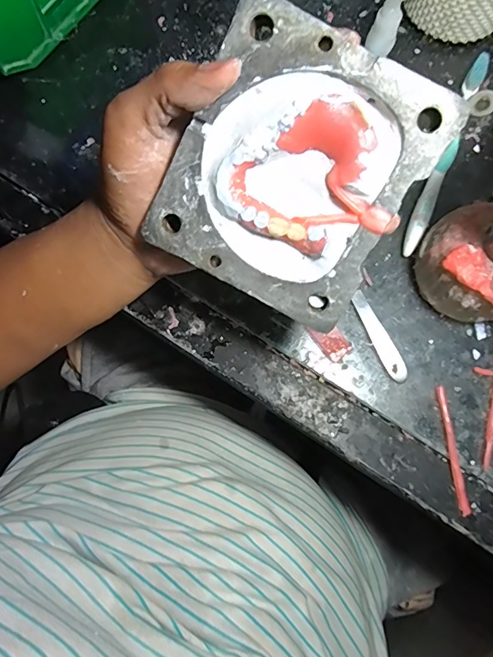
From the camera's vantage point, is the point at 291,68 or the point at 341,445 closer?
the point at 291,68

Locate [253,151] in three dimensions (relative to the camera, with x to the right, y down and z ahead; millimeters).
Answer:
(3, -87, 210)

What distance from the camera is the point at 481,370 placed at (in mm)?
306

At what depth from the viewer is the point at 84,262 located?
0.843ft

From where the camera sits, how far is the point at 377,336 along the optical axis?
0.309 m

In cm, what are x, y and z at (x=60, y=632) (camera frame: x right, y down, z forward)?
(-9.1, 14.8, 22.0)

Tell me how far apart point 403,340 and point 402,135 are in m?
0.151

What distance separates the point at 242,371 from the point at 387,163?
0.163 metres

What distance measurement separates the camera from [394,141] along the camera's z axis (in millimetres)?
203

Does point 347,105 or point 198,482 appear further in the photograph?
point 198,482

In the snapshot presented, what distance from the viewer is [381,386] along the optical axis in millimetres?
303

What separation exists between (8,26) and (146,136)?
206 mm

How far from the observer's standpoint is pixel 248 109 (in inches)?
8.10

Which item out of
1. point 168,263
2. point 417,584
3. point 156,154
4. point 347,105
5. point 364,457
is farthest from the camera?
point 417,584

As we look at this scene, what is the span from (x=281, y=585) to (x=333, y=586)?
0.053 metres

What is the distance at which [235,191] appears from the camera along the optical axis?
0.218 metres

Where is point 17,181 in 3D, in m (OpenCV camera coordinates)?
(-0.178, -0.114, 0.328)

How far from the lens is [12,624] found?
0.700 feet

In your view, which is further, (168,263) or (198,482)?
(198,482)

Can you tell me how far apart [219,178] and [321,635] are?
29.4 cm

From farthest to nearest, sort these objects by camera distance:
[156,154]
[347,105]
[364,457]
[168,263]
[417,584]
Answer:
1. [417,584]
2. [364,457]
3. [168,263]
4. [156,154]
5. [347,105]

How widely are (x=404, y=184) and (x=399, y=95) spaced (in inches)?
1.56

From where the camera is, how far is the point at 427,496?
291mm
